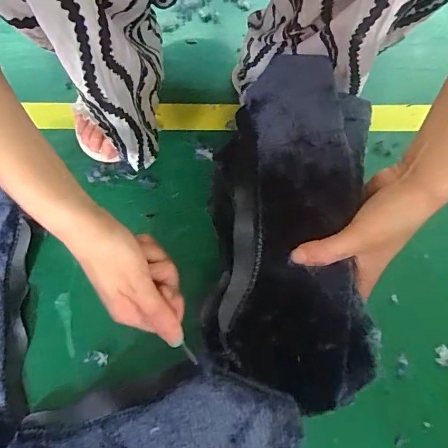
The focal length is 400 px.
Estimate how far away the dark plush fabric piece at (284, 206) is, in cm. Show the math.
Edge pixels: (297, 54), (304, 413)
Physical span ≈ 30.4 cm
Apparent span = sqrt((304 - 297)^2 + (413 - 54)^2) = 359 px
Distance = focal length * physical span / apparent span = 400 * 30.4 / 359 = 33.9 cm
